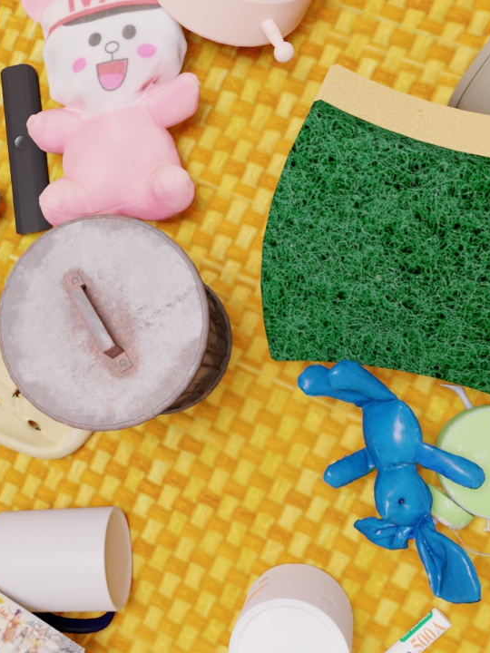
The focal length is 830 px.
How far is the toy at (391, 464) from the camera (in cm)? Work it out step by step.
Edges: (307, 367), (478, 600)
Physical size ≈ 20.1 cm
Apparent size = √((478 − 307)² + (600 − 367)²) = 289 px
Distance = focal length × physical size ÷ apparent size = 830 × 20.1 ÷ 289 = 57.7 cm
